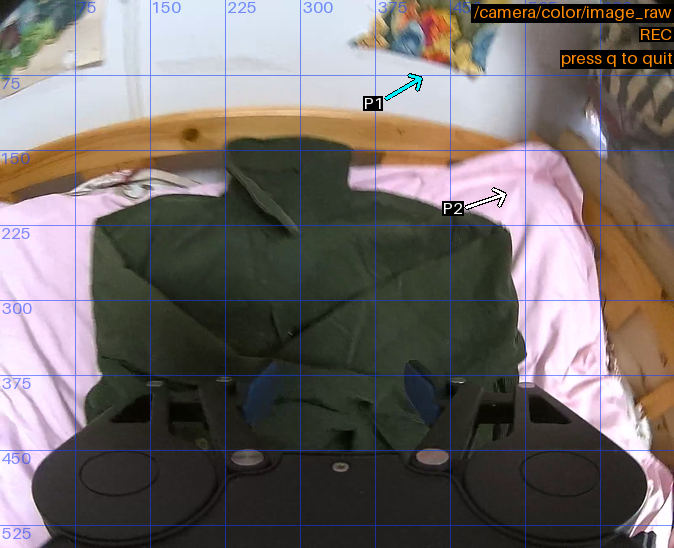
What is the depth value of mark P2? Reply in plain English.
Roughly 42.9 centimetres from the viewpoint.
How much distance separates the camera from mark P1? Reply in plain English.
Mark P1 sits about 39.0 centimetres away.
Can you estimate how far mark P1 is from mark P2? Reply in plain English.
22.2 centimetres
